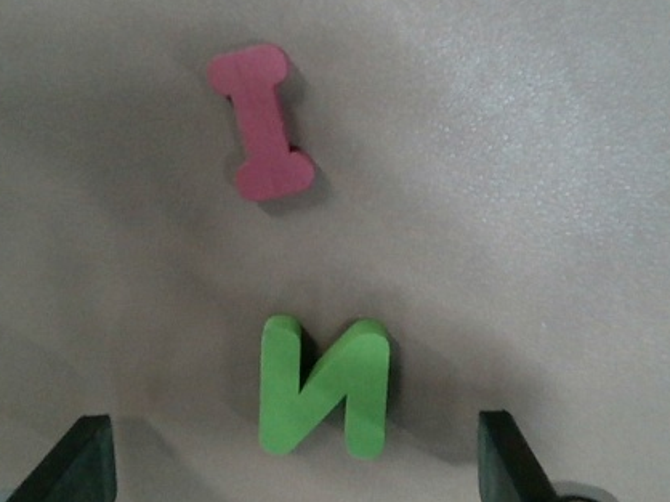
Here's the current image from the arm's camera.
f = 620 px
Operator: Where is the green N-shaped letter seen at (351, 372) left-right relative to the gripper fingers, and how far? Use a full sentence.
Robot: The left/right displacement of the green N-shaped letter seen at (351, 372) relative to the tool tip is 0.014m to the right.
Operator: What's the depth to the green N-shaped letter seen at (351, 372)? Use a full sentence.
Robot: Looking through the camera, the green N-shaped letter seen at (351, 372) is about 0.141m away.
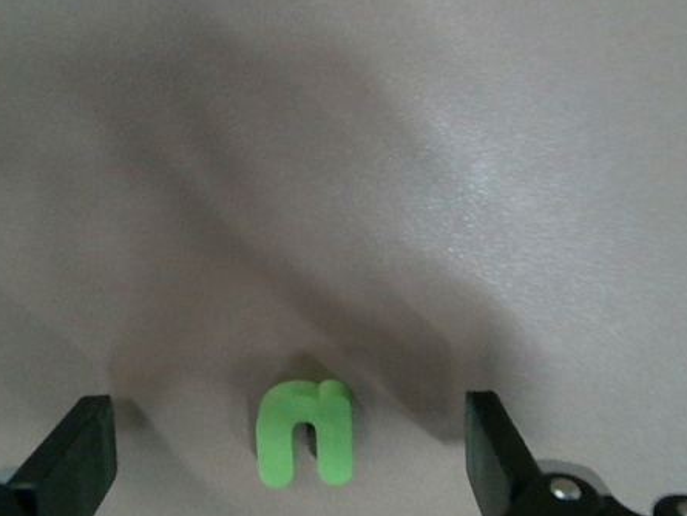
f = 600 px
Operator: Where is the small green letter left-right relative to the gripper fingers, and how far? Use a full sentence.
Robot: The left/right displacement of the small green letter relative to the tool tip is 0.004m to the right.
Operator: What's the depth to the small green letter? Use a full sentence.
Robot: Looking through the camera, the small green letter is about 0.143m away.
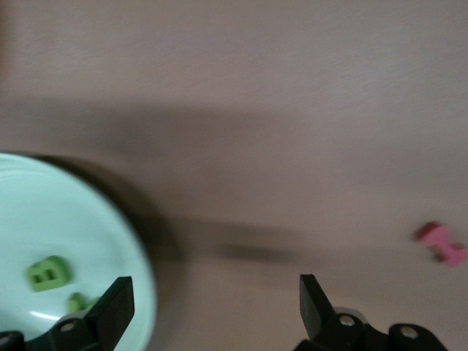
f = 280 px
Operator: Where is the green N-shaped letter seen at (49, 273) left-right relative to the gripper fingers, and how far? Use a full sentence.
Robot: The left/right displacement of the green N-shaped letter seen at (49, 273) relative to the tool tip is 0.132m to the left.
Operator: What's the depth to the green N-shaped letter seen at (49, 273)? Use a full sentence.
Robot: Looking through the camera, the green N-shaped letter seen at (49, 273) is about 0.216m away.
